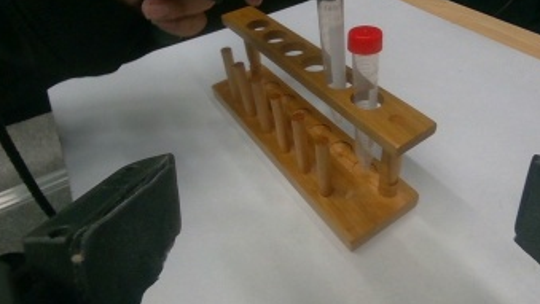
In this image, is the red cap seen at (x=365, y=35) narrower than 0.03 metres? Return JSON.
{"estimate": true}
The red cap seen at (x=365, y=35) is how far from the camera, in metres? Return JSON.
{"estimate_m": 0.203}
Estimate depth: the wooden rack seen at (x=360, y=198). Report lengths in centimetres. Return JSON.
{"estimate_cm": 26.4}
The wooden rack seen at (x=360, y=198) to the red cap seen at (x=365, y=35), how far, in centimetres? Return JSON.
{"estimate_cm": 12.1}
